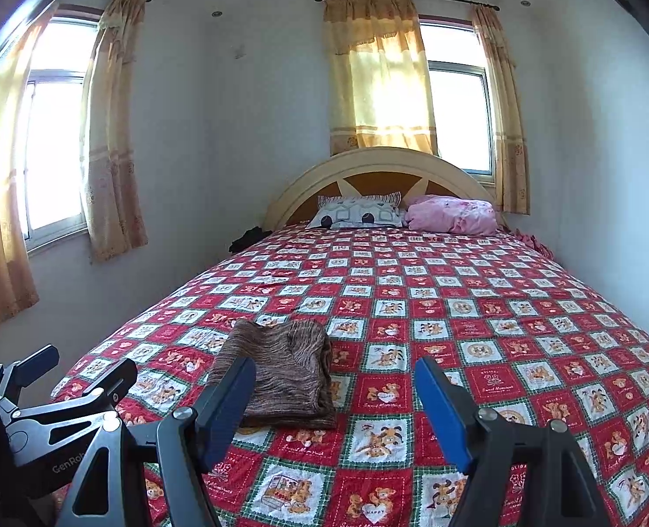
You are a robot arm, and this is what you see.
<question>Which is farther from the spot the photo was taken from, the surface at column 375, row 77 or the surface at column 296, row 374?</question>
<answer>The surface at column 375, row 77</answer>
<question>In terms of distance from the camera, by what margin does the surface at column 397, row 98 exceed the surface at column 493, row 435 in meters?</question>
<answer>About 1.66 m</answer>
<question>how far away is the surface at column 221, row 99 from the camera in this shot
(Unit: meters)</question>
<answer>About 2.00 m</answer>
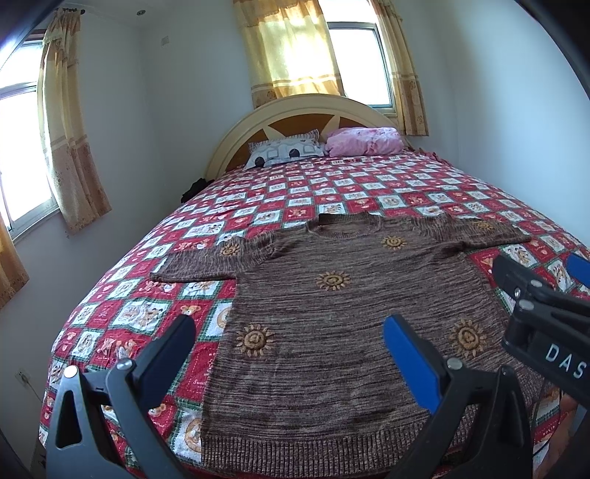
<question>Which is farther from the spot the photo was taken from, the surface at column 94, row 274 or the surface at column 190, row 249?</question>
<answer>The surface at column 94, row 274</answer>
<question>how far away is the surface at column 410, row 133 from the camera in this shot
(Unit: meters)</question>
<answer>About 1.61 m</answer>
